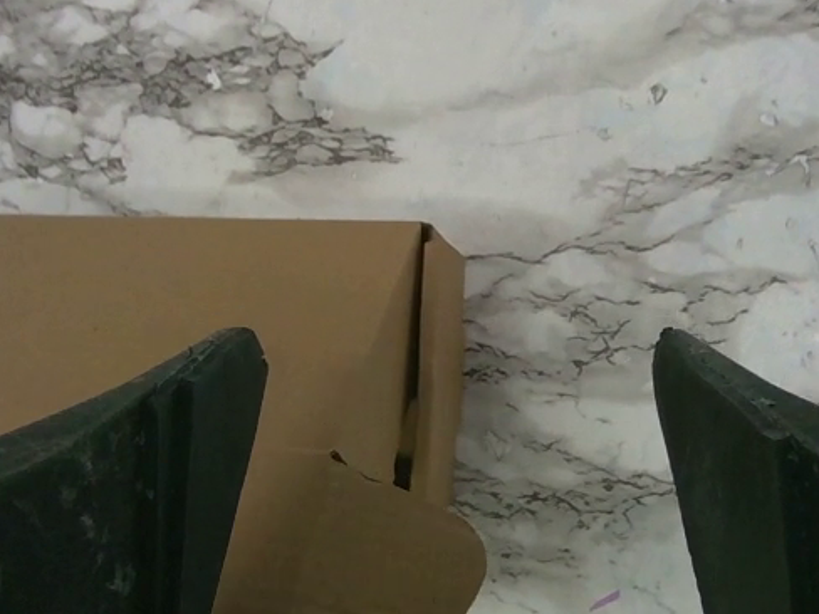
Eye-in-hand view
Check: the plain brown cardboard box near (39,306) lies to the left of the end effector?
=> yep
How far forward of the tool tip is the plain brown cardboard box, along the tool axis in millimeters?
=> 46 millimeters
